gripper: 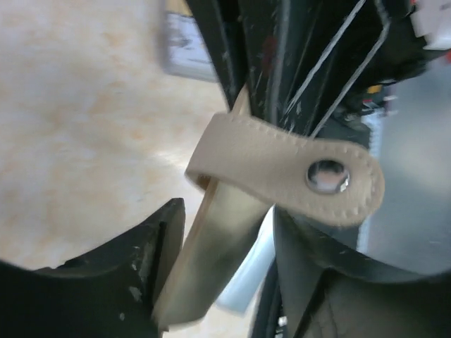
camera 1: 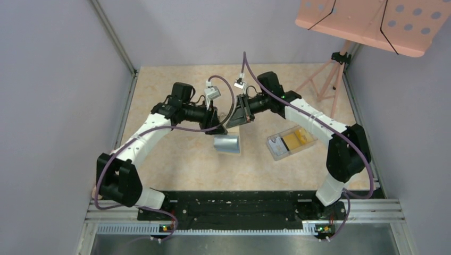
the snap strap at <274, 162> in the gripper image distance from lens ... 7.6 centimetres
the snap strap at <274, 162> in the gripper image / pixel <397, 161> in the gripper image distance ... 56.7 centimetres
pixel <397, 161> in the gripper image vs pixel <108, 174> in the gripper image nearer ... pixel <108, 174> in the gripper image
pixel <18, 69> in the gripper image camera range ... 29.0 centimetres
